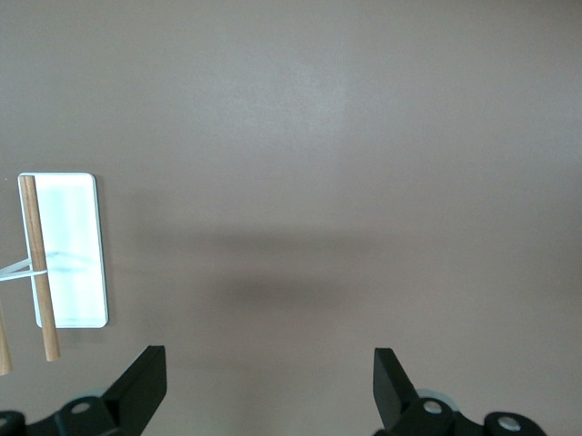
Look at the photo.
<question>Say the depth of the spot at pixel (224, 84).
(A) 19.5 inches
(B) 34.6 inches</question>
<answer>A</answer>
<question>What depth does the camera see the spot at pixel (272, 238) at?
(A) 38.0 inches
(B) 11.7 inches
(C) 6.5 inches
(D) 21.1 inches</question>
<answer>D</answer>
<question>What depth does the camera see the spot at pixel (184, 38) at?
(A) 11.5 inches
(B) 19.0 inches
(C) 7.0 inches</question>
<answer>B</answer>
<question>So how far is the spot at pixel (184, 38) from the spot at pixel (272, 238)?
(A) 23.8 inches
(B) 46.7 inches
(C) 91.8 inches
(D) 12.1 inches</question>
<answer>D</answer>
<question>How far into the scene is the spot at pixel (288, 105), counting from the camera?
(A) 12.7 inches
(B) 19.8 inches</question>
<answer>B</answer>
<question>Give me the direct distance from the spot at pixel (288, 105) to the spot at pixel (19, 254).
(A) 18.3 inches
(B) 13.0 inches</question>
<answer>A</answer>
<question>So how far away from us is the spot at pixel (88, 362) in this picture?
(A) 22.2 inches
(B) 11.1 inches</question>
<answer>A</answer>
